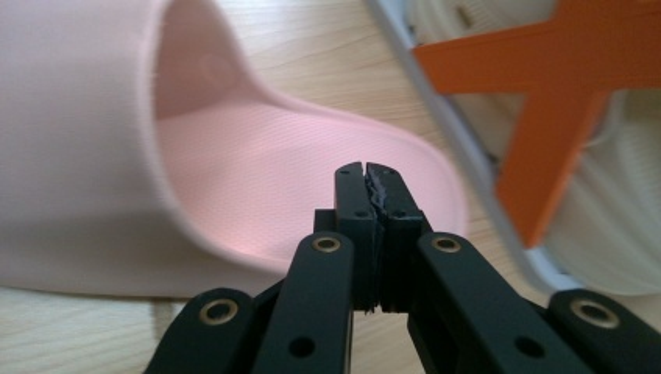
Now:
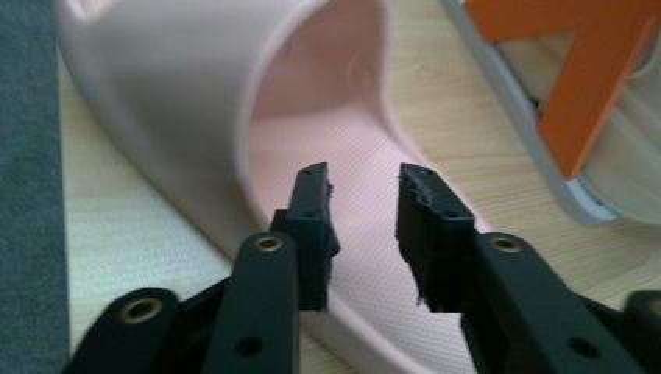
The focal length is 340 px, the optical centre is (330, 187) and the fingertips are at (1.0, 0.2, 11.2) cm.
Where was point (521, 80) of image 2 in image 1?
[476, 133]
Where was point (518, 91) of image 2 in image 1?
[472, 145]
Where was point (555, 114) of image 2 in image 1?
[512, 174]
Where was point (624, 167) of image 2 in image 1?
[584, 239]
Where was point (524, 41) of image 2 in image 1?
[476, 95]
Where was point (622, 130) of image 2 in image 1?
[581, 203]
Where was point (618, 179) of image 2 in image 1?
[581, 251]
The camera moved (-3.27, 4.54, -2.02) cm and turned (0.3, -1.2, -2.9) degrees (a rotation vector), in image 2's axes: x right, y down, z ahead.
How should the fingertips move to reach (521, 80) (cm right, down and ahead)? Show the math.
Same point in image 1: (476, 133)
Lens distortion: small
With the camera's turn undone = (476, 133) rotated by (-0.3, 1.2, 2.9) degrees = (487, 142)
Disparity in y = 142 − 80 = 62 px
Pixels from centre = 142 − 187 = -45 px
Depth = (focal length × move down − pixels from centre × move ahead) ÷ disparity = (340 × 4.54 − (-45) × (-2.02)) ÷ 62 = (1543.6 − 90.9) ÷ 62 = 1452.7 ÷ 62 = 23.4 cm
Right of the camera ≈ 13.3 cm
Down from the camera ≈ -7.5 cm
From the fingertips = (right, down, depth) − fingertips = (13.3, -7.5, 23.4) − (1.0, 0.2, 11.2) = (12.3, -7.7, 12.2) cm
Between the fingers? no
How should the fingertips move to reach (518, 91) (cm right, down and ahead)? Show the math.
Same point in image 1: (472, 145)
Lens distortion: small
With the camera's turn undone = (472, 145) rotated by (-0.3, 1.2, 2.9) degrees = (482, 154)
Disparity in y = 154 − 91 = 63 px
Pixels from centre = 154 − 187 = -33 px
Depth = (focal length × move down − pixels from centre × move ahead) ÷ disparity = (340 × 4.54 − (-33) × (-2.02)) ÷ 63 = (1543.6 − 66.66) ÷ 63 = 1476.94 ÷ 63 = 23.4 cm
Right of the camera ≈ 13.1 cm
Down from the camera ≈ -6.7 cm
From the fingertips = (right, down, depth) − fingertips = (13.1, -6.7, 23.4) − (1.0, 0.2, 11.2) = (12.1, -6.9, 12.2) cm
Between the fingers? no
